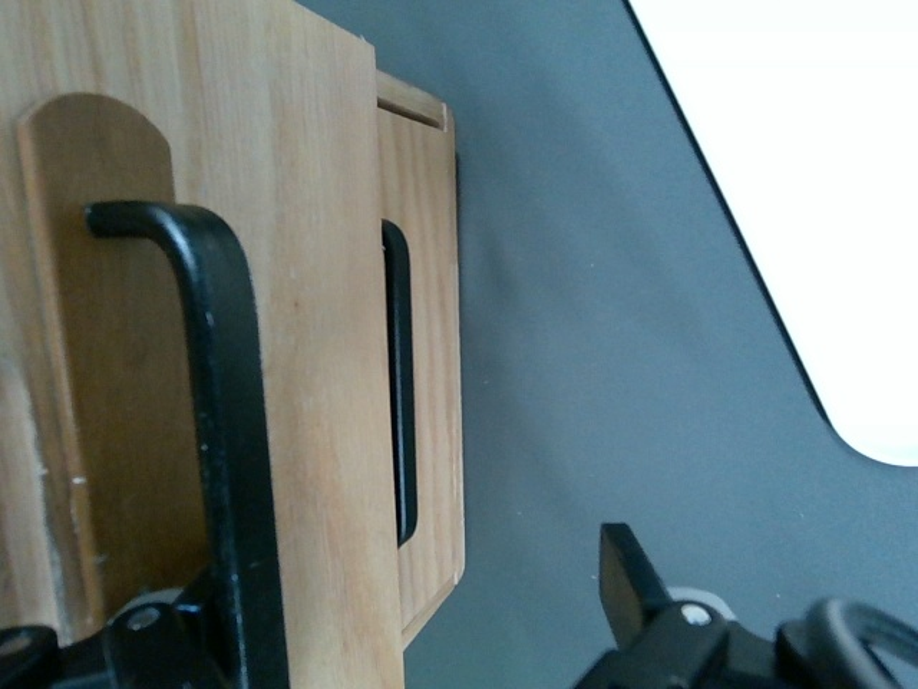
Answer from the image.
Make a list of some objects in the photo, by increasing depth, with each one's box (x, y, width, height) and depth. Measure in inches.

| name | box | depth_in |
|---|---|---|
| wooden cabinet | [0, 0, 463, 688] | 6.4 |
| white board | [631, 0, 287, 467] | 11.2 |

